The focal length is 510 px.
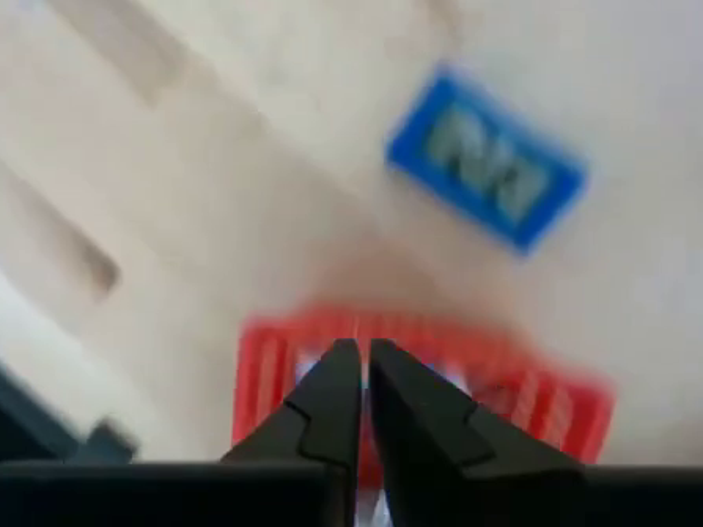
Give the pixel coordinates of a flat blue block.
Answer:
(483, 156)

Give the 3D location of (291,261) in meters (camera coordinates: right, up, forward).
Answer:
(-0.025, 0.001, 0.212)

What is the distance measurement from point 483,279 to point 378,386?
0.405ft

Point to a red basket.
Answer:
(397, 331)

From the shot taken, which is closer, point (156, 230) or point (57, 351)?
point (156, 230)

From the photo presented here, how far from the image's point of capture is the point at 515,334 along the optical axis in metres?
0.210

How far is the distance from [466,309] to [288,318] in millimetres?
74

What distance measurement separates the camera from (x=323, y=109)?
0.194 metres

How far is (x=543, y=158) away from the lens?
179 millimetres

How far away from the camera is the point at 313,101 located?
0.634ft

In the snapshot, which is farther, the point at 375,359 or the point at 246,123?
the point at 246,123

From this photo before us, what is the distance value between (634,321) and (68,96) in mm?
243

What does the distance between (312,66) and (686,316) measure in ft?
0.553

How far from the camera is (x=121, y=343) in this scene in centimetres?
23.3

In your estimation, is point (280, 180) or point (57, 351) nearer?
point (280, 180)

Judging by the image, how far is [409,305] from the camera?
212 millimetres

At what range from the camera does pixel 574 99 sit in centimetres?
18.4

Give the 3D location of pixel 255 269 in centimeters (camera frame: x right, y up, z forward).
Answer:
(-4.1, -0.3, 21.5)

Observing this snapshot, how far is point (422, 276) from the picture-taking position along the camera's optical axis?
0.681 ft
